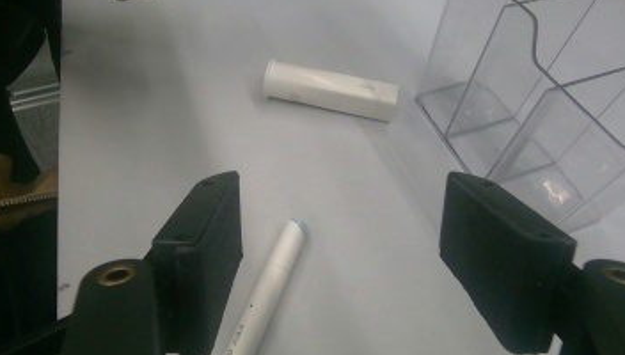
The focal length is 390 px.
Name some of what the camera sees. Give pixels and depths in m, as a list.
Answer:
- white marker (267, 304): 0.184 m

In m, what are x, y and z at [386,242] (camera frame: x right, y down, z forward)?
(0.041, 0.036, 0.216)

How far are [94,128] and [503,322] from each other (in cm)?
26.1

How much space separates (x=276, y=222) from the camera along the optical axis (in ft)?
0.723

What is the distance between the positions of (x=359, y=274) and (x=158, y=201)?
12.3 cm

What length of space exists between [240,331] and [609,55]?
0.750 ft

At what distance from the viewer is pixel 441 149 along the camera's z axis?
0.255m

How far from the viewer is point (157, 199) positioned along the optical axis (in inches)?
8.88

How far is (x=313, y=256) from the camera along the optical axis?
21.0cm

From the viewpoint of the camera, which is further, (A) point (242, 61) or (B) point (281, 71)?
(A) point (242, 61)

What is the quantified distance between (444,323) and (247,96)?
191 millimetres

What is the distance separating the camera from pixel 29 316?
0.207 metres

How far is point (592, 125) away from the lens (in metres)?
0.156

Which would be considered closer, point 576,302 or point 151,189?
point 576,302

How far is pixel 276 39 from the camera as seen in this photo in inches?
12.37

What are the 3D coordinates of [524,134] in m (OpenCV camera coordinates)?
(0.103, -0.021, 0.190)

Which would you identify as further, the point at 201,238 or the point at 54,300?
the point at 54,300

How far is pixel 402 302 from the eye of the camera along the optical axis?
19.7 cm
